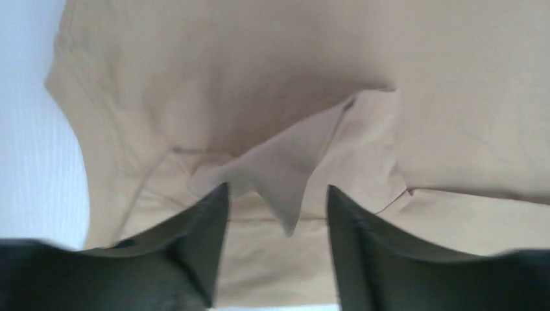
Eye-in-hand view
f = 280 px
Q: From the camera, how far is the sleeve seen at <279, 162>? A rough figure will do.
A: 22 centimeters
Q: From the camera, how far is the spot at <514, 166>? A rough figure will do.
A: 28 centimeters
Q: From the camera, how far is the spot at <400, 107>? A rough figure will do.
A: 24 centimeters
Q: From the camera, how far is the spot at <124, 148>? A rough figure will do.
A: 21 centimeters
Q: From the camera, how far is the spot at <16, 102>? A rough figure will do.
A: 19 centimeters
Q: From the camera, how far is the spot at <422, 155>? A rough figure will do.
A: 26 centimeters
